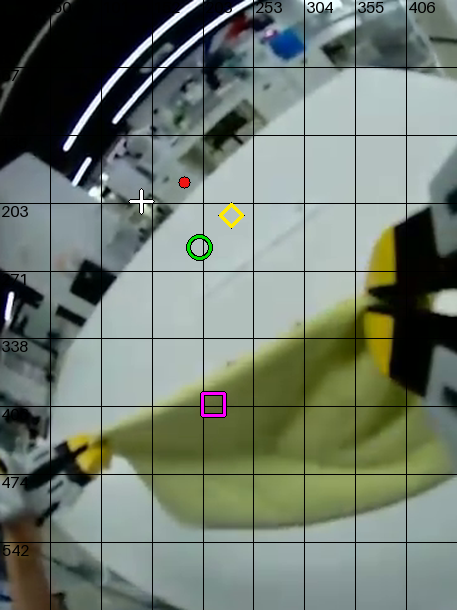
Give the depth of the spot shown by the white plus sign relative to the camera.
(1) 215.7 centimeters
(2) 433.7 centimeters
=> 1
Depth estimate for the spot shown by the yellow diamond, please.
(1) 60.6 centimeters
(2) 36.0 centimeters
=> 1
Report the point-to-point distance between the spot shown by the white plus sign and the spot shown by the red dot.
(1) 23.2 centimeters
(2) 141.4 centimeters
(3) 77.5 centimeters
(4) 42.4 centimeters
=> 4
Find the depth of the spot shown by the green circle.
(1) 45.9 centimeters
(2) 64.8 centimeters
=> 2
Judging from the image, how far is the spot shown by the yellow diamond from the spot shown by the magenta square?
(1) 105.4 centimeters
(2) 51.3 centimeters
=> 2
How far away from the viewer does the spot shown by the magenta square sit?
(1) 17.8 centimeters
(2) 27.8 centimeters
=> 1
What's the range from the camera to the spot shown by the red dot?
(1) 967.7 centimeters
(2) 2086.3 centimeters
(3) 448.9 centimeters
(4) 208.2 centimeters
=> 4
